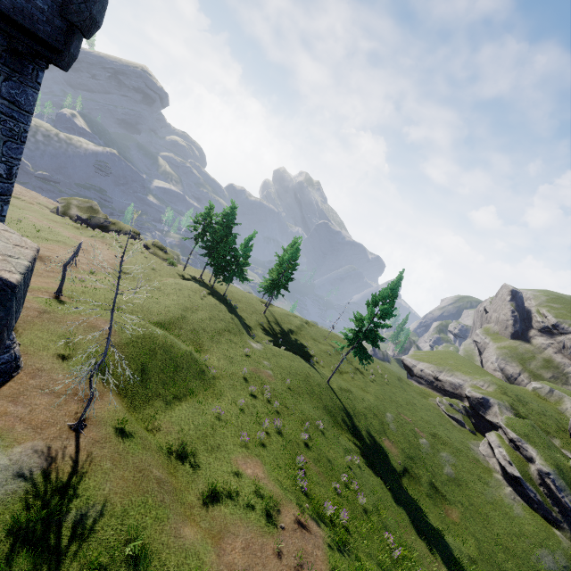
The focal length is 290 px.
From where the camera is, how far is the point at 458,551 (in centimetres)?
2308

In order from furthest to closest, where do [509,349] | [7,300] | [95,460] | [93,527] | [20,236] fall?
[509,349] → [95,460] → [93,527] → [20,236] → [7,300]

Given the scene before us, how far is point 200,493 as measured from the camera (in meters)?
13.2

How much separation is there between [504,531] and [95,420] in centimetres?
3797

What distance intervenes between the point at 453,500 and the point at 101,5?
43209 millimetres

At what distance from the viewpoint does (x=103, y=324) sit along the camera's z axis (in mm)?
18359

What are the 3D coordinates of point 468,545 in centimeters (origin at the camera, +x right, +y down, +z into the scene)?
(1602, 2273, 2495)

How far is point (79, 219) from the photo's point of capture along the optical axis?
2044 inches

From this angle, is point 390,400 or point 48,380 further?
point 390,400

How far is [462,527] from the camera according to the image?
2655cm

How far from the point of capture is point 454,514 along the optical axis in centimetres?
2753

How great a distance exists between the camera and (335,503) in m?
17.1

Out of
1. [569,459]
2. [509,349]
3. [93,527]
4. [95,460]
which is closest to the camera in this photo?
[93,527]

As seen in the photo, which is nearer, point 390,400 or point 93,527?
point 93,527

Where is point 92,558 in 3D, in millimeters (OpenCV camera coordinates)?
(-5809, 8197, 8586)

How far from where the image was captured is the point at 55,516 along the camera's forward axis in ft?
29.6

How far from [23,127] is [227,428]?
1739 centimetres

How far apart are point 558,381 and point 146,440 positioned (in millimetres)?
71808

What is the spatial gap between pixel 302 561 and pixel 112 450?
926 centimetres

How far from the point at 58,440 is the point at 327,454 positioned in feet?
57.8

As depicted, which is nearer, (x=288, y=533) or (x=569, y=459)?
(x=288, y=533)

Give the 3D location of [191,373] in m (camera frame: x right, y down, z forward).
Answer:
(-6.80, 6.35, 20.64)

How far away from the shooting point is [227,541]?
460 inches
